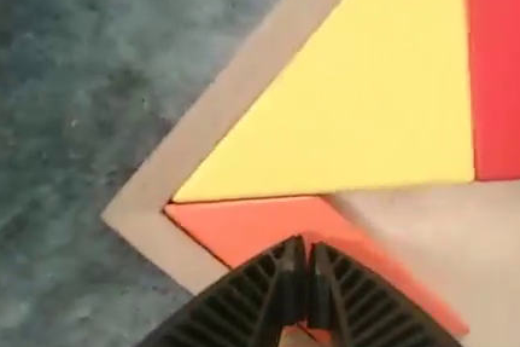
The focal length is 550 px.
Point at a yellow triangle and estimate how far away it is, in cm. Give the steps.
Position in the image: (366, 110)
Endpoints: (312, 37), (473, 174)
Apparent size = √((473 − 312)² + (174 − 37)²) = 211 px
Physical size ≈ 5.0 cm
Distance = focal length × physical size / apparent size = 550 × 5.0 / 211 = 13.0 cm
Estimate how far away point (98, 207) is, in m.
0.136
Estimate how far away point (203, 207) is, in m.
0.130
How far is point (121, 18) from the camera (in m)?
0.133
